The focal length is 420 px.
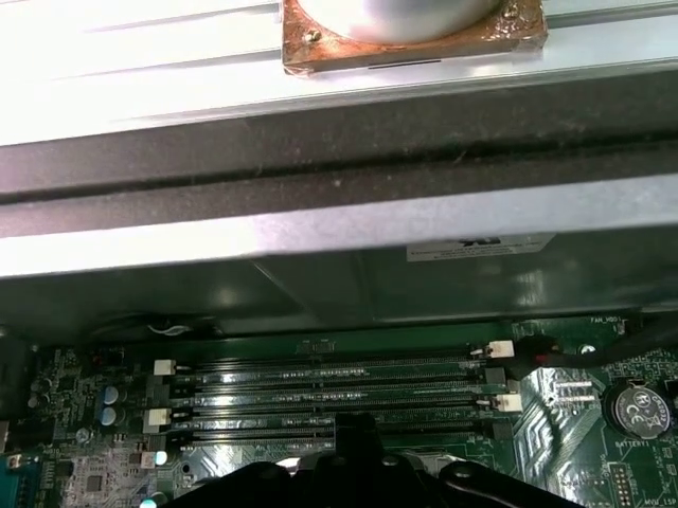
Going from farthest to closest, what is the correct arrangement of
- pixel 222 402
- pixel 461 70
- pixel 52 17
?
pixel 52 17 > pixel 461 70 > pixel 222 402

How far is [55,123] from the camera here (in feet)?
0.88

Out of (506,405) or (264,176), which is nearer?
(264,176)

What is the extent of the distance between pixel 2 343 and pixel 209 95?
0.575 feet

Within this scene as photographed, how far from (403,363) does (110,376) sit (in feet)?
0.46

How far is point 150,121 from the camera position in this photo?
0.26 m

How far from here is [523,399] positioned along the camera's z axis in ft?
0.58

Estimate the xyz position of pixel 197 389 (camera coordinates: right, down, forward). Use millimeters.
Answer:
(-64, 59, 189)

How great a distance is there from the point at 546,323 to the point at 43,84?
34.1 centimetres

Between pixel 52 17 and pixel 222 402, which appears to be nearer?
pixel 222 402

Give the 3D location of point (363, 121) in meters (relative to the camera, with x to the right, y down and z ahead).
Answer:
(0.003, -0.017, 0.050)

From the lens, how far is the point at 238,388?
0.19 metres

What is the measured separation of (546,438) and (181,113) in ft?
0.87

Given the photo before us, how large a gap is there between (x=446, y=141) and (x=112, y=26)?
330mm

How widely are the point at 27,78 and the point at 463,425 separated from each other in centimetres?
34.7

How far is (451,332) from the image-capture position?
0.614ft

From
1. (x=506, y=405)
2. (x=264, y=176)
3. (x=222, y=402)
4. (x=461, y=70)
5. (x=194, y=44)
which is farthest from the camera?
(x=194, y=44)

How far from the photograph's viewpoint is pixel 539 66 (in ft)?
0.80

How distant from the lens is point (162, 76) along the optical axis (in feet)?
0.89

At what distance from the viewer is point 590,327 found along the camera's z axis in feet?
0.60

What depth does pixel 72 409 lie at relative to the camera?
198 millimetres

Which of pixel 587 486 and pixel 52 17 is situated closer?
pixel 587 486

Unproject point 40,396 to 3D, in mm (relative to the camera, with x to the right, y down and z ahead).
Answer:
(-144, 66, 199)
